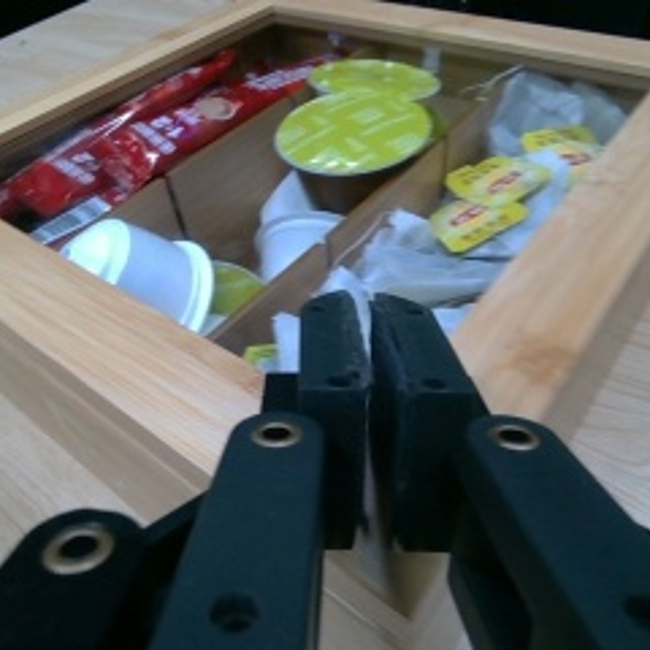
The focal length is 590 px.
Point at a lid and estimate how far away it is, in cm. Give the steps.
Pixel: (348, 134)
Edge pixels: (277, 134), (429, 134)
Size in the image = 429 - 277 = 152 px
True size: about 5.0 cm
Depth = focal length * true size / size in the image = 590 * 5.0 / 152 = 19.4 cm
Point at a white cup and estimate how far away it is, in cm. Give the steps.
Pixel: (161, 269)
Edge pixels: (89, 227), (209, 296)
Size in the image = sqrt((209 - 89)^2 + (296 - 227)^2) = 138 px
True size: about 4.1 cm
Depth = focal length * true size / size in the image = 590 * 4.1 / 138 = 17.5 cm
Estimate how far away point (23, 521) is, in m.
0.203
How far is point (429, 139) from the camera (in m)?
0.199
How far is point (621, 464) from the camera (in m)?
0.195
